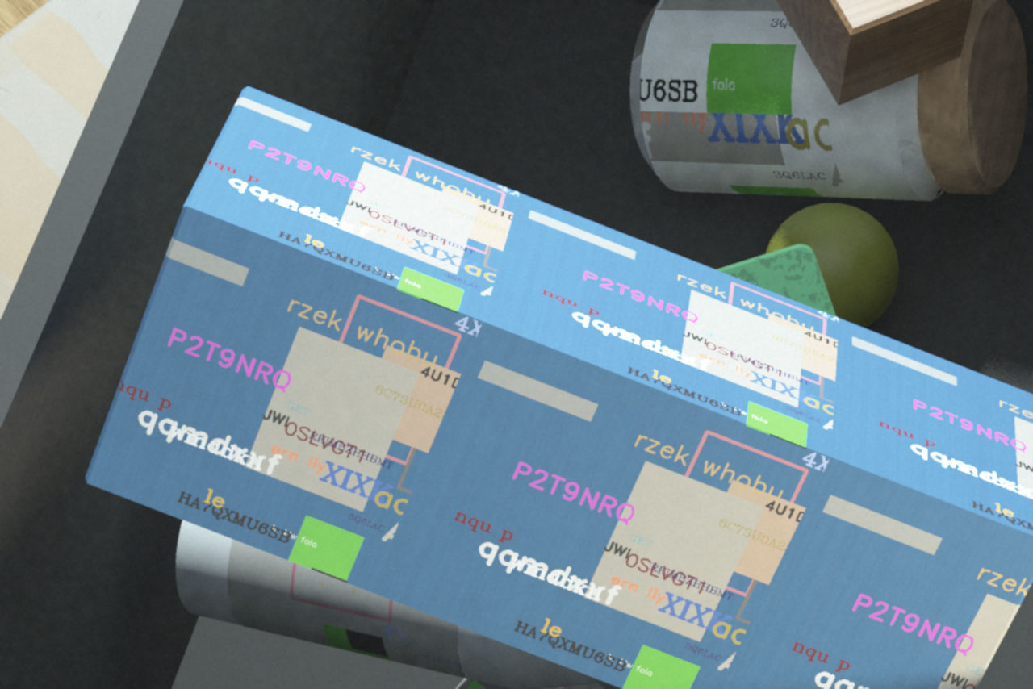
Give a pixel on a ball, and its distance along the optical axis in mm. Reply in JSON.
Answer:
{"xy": [846, 257], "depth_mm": 959}

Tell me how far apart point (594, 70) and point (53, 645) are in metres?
0.306

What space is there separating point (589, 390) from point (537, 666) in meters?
0.160

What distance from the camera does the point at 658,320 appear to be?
71.3 centimetres

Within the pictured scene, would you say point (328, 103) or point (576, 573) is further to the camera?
point (328, 103)

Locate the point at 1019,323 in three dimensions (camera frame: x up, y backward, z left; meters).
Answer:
(0.006, -0.990, -0.151)

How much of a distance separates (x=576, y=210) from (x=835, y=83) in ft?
0.406

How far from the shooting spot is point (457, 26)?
41.33 inches

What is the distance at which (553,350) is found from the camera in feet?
2.243

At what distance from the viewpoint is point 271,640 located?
3.114ft

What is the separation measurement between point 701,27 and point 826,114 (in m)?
0.049

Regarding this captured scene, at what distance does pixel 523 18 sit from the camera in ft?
3.445

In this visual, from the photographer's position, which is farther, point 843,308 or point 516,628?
point 843,308

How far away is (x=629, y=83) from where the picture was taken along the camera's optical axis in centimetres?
103.7

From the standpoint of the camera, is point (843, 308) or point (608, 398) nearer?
point (608, 398)

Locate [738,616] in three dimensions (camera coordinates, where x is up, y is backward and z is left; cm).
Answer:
(-5.8, -70.6, -4.7)

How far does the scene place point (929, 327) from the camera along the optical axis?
3.249 feet

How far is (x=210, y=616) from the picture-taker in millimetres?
867
